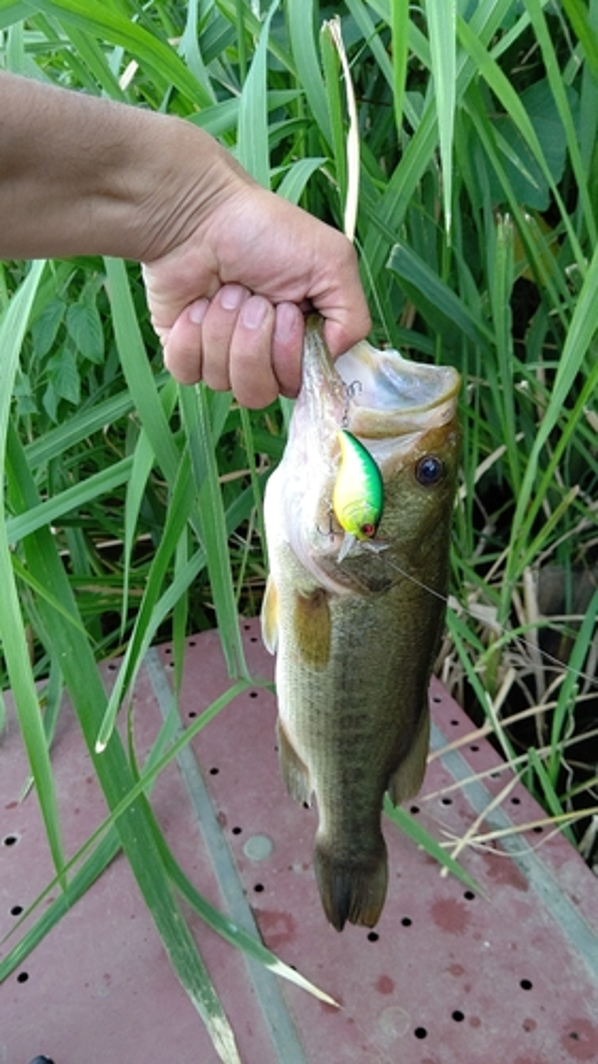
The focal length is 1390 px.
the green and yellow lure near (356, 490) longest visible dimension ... 6.2 cm
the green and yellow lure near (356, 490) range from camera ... 80.3 cm
